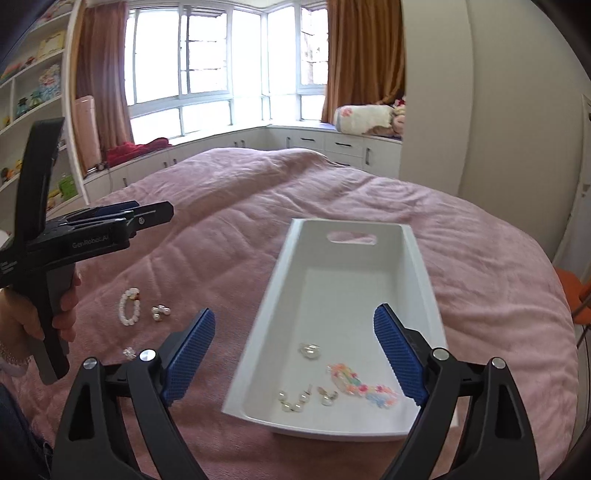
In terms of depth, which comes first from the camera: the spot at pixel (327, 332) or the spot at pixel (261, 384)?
spot at pixel (261, 384)
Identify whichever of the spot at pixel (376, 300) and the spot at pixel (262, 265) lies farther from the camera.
spot at pixel (262, 265)
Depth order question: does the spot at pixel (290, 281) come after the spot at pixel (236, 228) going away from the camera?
No.
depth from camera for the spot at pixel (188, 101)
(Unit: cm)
183.1
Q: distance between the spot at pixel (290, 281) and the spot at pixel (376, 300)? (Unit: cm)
14.5
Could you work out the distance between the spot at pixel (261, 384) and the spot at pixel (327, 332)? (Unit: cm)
13.8
